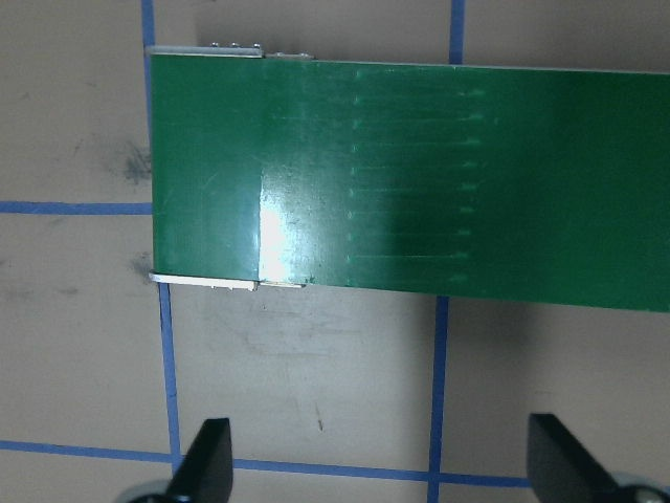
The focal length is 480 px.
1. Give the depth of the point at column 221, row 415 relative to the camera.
44 centimeters
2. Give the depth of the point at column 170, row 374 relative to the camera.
44 centimeters
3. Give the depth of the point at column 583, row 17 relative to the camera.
35 centimeters
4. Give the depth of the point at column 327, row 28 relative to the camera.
37 centimeters
